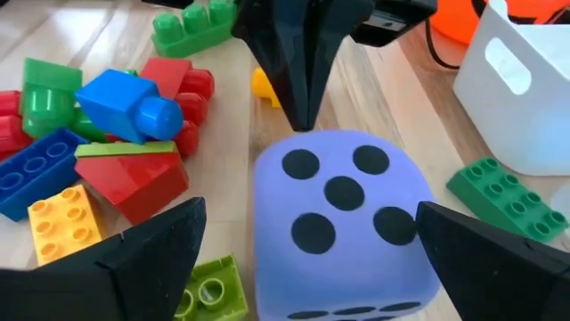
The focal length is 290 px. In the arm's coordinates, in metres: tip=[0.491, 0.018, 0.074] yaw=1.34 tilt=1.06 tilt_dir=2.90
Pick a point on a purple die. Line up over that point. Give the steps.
Purple die: pixel (343, 267)
Where the gripper would land: (312, 217)
Gap right in the image ≈ 0.010 m
Gap up in the image ≈ -0.018 m
Image right, in the arm's axes = (cos(yaw), sin(yaw)) = (cos(1.34), sin(1.34)) = (0.229, 0.973)
Image up, in the arm's axes = (-sin(yaw), cos(yaw)) = (-0.973, 0.229)
Move = gap right × image right + gap up × image up = 0.010 × (0.229, 0.973) + (-0.018) × (-0.973, 0.229) = (0.020, 0.006) m
New position = tip + move = (0.491, 0.018) + (0.020, 0.006) = (0.511, 0.024) m
Length of the move = √(0.020² + 0.006²) = 0.021 m
Lined up before the move (within 0.02 m)? 0.021 ≥ 0.02, so no
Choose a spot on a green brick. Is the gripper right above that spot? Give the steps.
Green brick: pixel (508, 206)
Where the gripper would land: (312, 217)
Gap right in the image ≈ 0.136 m
Gap up in the image ≈ 0.042 m
Image right, in the arm's axes = (cos(yaw), sin(yaw)) = (cos(1.34), sin(1.34)) = (0.229, 0.973)
Image up, in the arm's axes = (-sin(yaw), cos(yaw)) = (-0.973, 0.229)
Move = gap right × image right + gap up × image up = 0.136 × (0.229, 0.973) + 0.042 × (-0.973, 0.229) = (-0.010, 0.142) m
New position = tip + move = (0.491, 0.018) + (-0.010, 0.142) = (0.481, 0.160) m
Length of the move = √((-0.010)² + 0.142²) = 0.142 m
Lined up (within 0.02 m)? 0.142 ≥ 0.02, so no
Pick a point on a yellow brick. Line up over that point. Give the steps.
Yellow brick: pixel (66, 231)
Where the gripper would land: (312, 217)
Gap right in the image ≈ -0.137 m
Gap up in the image ≈ 0.021 m (measured in the arm's xy plane; from this camera angle, the point appears below the landing spot)
Image right, in the arm's axes = (cos(yaw), sin(yaw)) = (cos(1.34), sin(1.34)) = (0.229, 0.973)
Image up, in the arm's axes = (-sin(yaw), cos(yaw)) = (-0.973, 0.229)
Move = gap right × image right + gap up × image up = -0.137 × (0.229, 0.973) + 0.021 × (-0.973, 0.229) = (-0.052, -0.128) m
New position = tip + move = (0.491, 0.018) + (-0.052, -0.128) = (0.439, -0.110) m
Length of the move = √((-0.052)² + (-0.128)²) = 0.138 m
Lined up before the move (within 0.02 m)? 0.138 ≥ 0.02, so no
